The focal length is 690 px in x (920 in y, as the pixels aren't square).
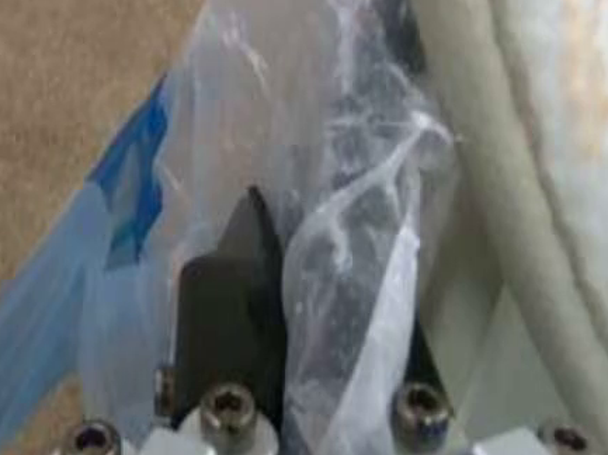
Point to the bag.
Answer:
[329,90]

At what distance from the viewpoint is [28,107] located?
44.7cm

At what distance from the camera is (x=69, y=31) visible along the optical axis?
0.48 meters

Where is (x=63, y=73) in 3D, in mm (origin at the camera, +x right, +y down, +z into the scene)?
(-167, -81, 468)

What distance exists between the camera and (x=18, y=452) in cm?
36.2

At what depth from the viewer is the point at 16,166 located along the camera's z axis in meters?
0.43

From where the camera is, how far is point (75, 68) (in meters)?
0.47

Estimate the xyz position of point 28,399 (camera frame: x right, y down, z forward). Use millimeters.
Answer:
(-154, 73, 371)

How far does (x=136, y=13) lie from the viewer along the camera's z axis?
0.52 meters

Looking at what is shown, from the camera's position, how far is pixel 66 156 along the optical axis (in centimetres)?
44.6

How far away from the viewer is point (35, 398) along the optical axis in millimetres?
373
